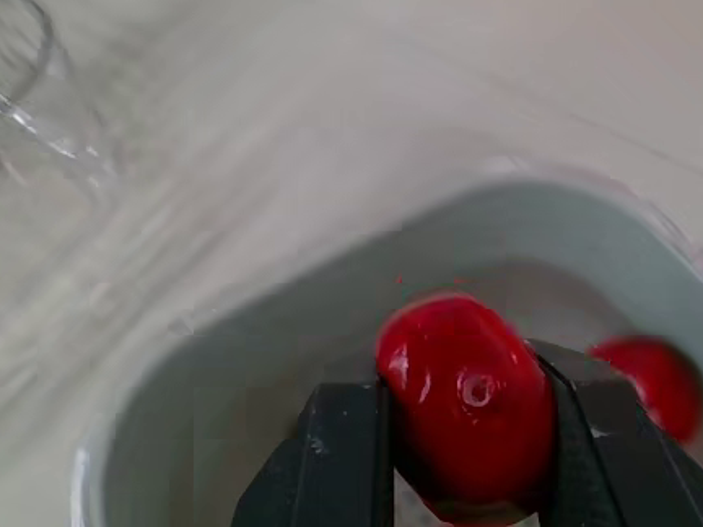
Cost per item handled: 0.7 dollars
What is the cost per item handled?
0.7 dollars
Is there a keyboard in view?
No
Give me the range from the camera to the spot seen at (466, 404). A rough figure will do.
That's 7cm.
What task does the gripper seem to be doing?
Picking up or placing a round item at a container
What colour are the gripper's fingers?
Black
